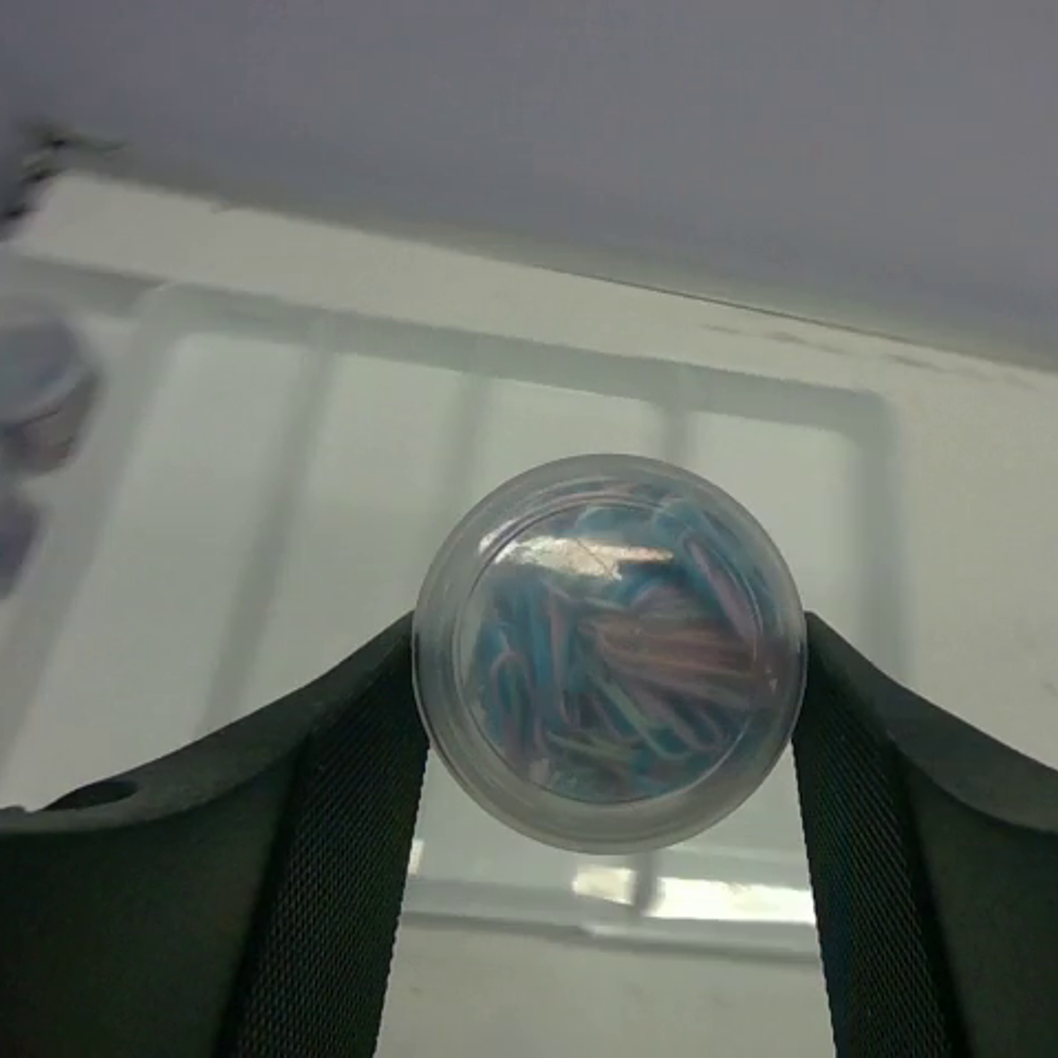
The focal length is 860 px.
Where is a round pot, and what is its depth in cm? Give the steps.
Location: (611, 653)
Edges: (415, 654), (805, 654)
Apparent size = 805 − 415 = 390 px
Real size ≈ 5.8 cm
Depth = focal length × real size / apparent size = 860 × 5.8 / 390 = 12.8 cm
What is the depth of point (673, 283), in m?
0.530
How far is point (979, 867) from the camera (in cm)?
6.8
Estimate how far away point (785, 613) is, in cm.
12.9
